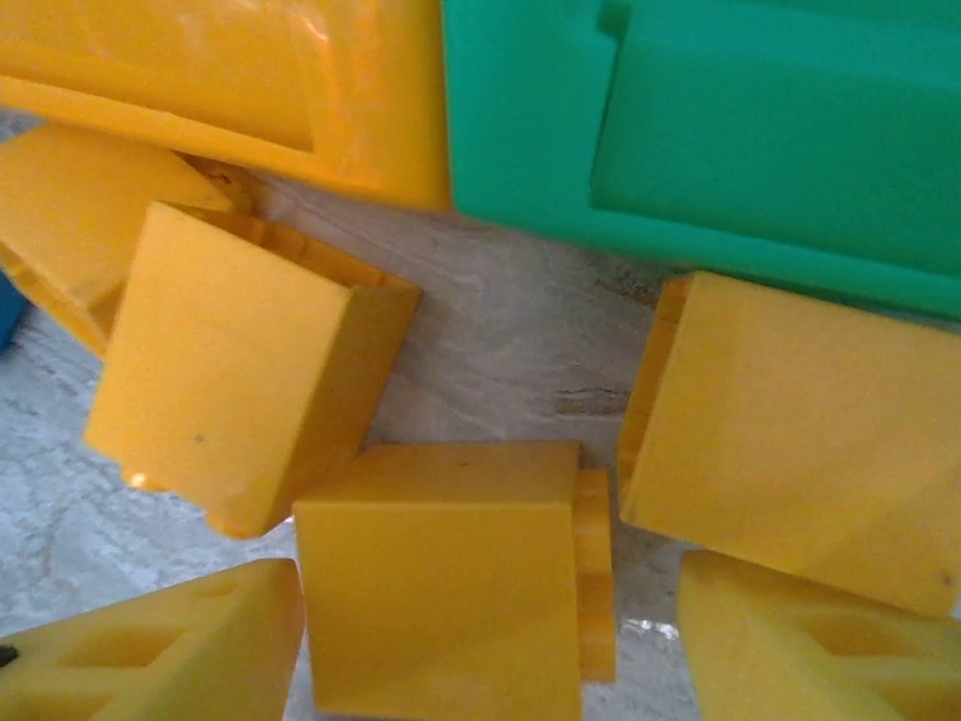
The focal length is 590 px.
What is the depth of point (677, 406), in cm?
6.9
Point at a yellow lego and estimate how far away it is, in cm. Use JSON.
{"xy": [451, 579], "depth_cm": 7.6}
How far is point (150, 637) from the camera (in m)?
0.071
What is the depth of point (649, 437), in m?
0.070
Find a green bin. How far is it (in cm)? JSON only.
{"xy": [721, 135], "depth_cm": 5.4}
